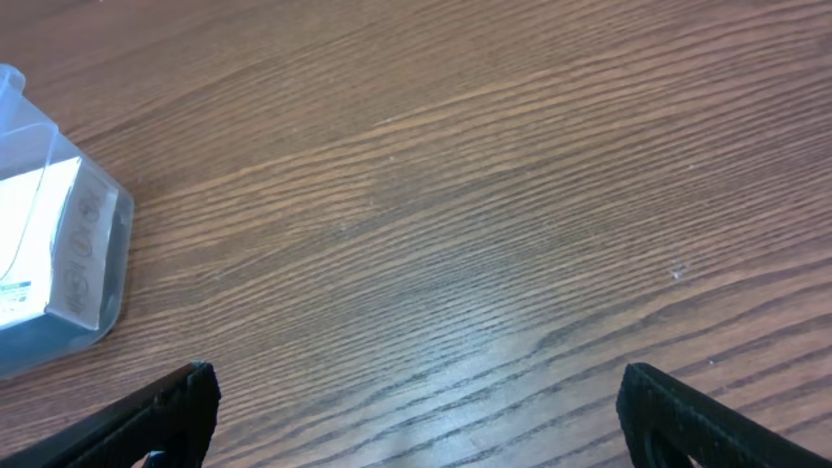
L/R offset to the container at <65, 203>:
Left: 193 mm.
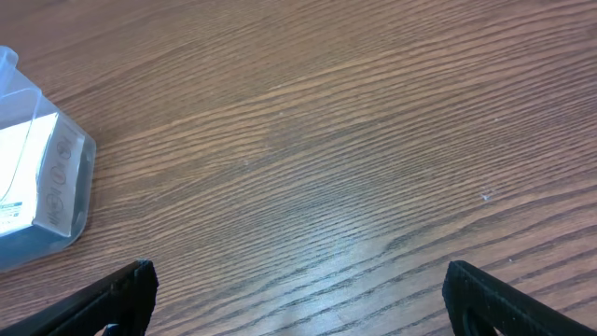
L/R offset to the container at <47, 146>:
Left: 192 mm.
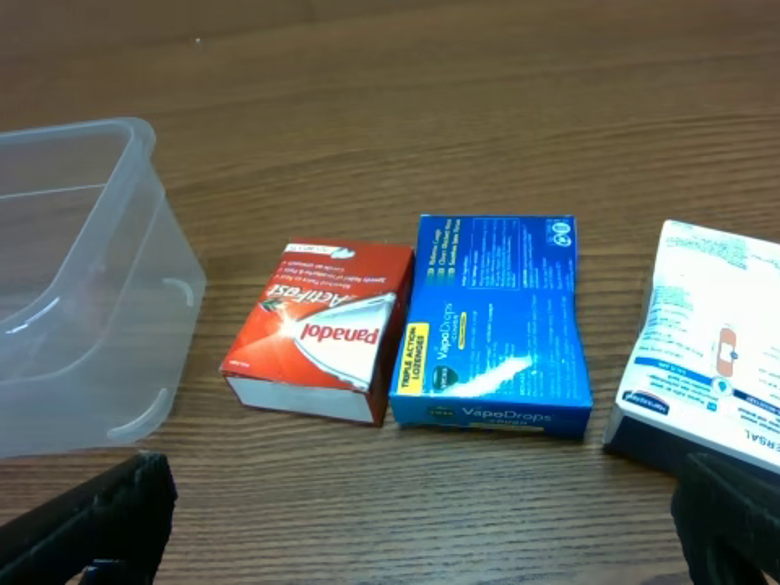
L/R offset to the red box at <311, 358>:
Left: 46 mm.
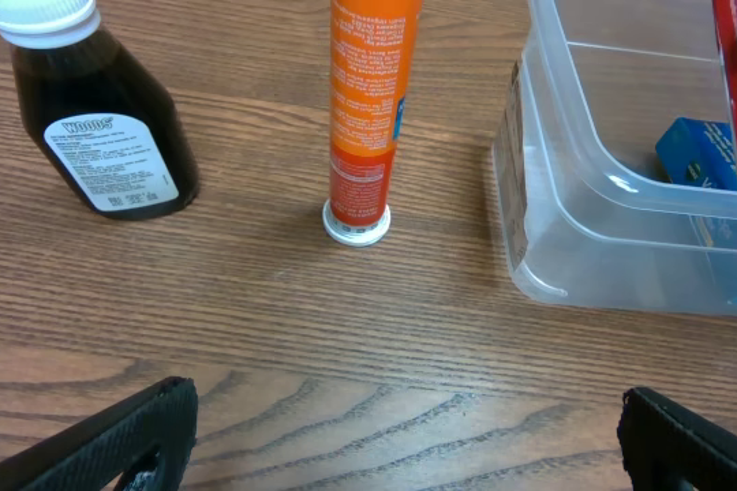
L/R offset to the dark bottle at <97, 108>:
Left: 110 mm.
